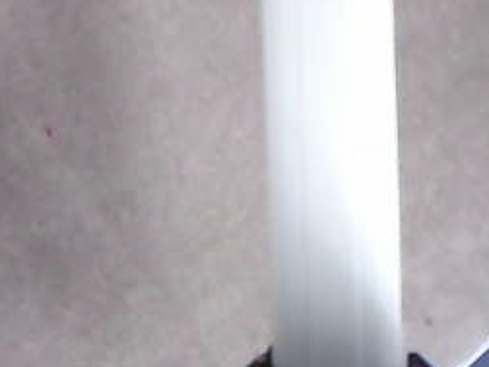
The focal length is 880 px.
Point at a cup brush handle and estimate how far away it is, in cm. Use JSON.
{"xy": [328, 129], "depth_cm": 11.3}
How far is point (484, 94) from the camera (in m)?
0.341
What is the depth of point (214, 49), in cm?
30.8
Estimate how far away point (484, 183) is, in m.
0.332
